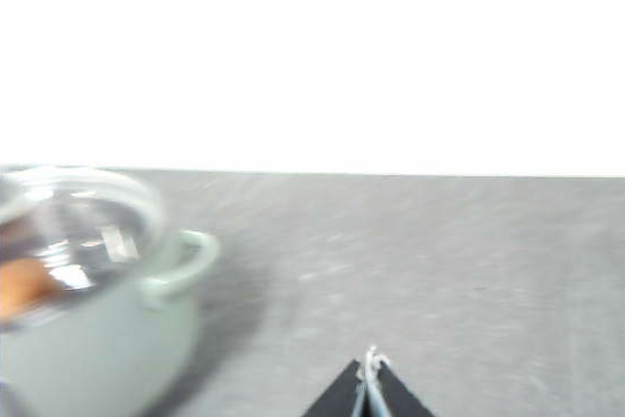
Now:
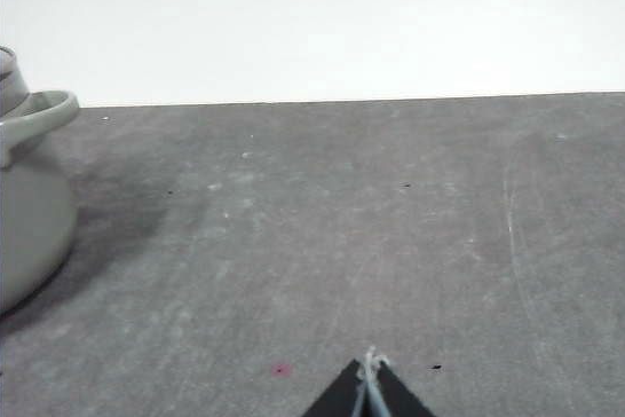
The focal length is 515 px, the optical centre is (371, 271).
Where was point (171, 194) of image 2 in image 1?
[269, 283]
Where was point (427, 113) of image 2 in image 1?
[501, 196]
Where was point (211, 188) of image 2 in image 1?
[304, 278]
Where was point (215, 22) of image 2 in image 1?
[311, 105]
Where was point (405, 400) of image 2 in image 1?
on the gripper
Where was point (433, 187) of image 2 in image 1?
[503, 293]
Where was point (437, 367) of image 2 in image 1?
out of view
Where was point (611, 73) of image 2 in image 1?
out of view
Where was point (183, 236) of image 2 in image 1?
[281, 334]
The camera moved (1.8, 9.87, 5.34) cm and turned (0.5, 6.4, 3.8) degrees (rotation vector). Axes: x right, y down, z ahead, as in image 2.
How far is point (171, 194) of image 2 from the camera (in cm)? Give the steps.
Match in image 1: (269, 283)
Lens distortion: small
With the camera's turn undone = (269, 283) rotated by (-0.5, -6.4, -3.8) degrees = (209, 297)
Shift in y = 297 - 194 = 103 px
Pixels from centre = 297 - 271 = 26 px
Depth = (focal length * move down - pixels from centre * move ahead) / shift = (515 * 9.87 - 26 * 5.34) / 103 = (5083.05 - 138.84) / 103 = 4944.21 / 103 = 48.0 cm
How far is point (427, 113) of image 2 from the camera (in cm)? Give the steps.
Match in image 1: (501, 196)
Lens distortion: small
With the camera's turn undone = (501, 196) rotated by (-0.5, -6.4, -3.8) degrees = (436, 196)
Shift in y = 196 - 113 = 83 px
Pixels from centre = 196 - 271 = -75 px
Depth = (focal length * move down - pixels from centre * move ahead) / shift = (515 * 9.87 - (-75) * 5.34) / 83 = (5083.05 - (-400.5)) / 83 = 5483.55 / 83 = 66.1 cm
